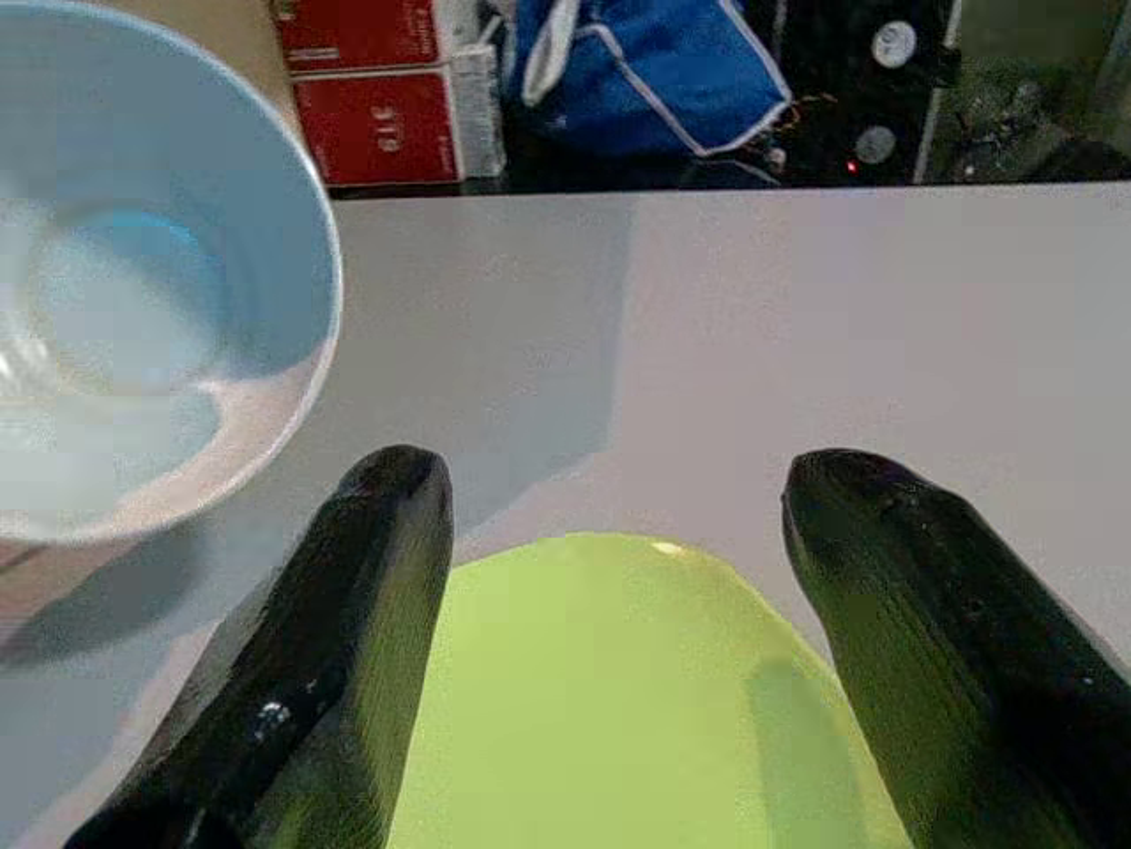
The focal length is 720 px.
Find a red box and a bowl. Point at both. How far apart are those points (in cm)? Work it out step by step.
Red box: pixel (324, 34), depth: about 63.5 cm
Bowl: pixel (170, 257), depth: about 25.2 cm
Gap in the image plane: about 29.2 cm
Depth gap = 63.5 - 25.2 = 38.3 cm
Total distance = sqrt(gap in the image plane^2 + depth gap^2) = sqrt(29.2^2 + 38.3^2) = 48.2 cm
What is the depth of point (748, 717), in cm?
20.1
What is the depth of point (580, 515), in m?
0.291
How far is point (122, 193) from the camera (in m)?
0.243
